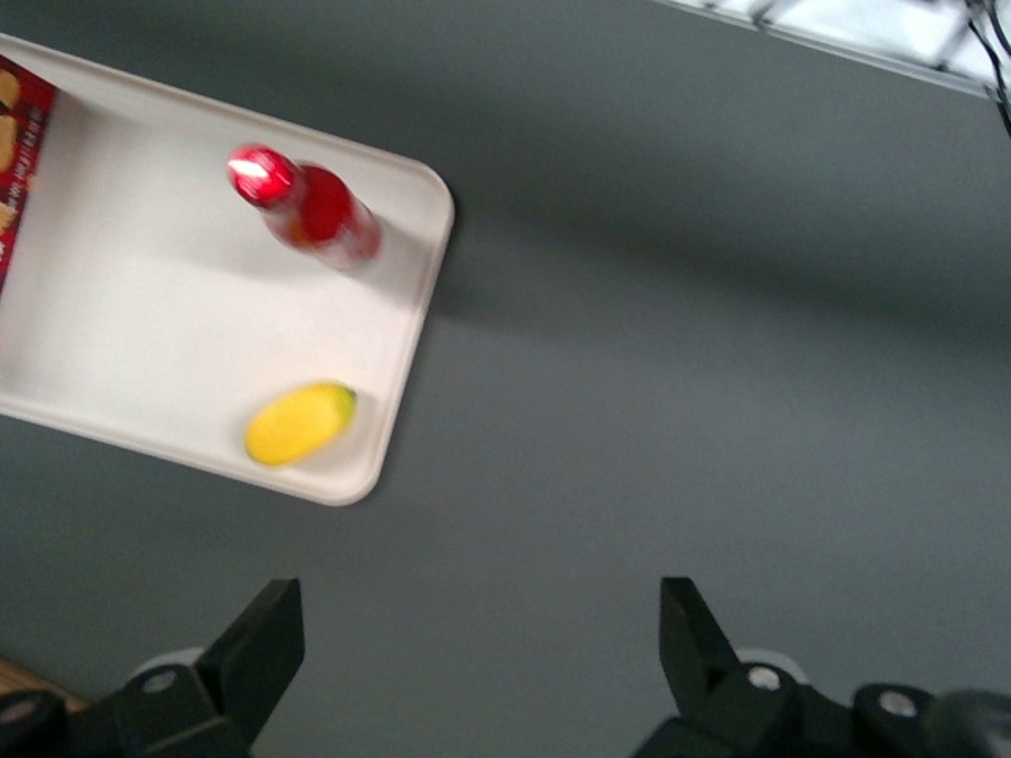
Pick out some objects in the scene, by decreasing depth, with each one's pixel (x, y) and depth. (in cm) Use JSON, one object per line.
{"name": "white tray", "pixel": [144, 307], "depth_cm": 46.4}
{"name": "yellow mango", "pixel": [293, 427], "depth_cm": 43.0}
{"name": "red bottle", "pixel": [310, 209], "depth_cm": 33.3}

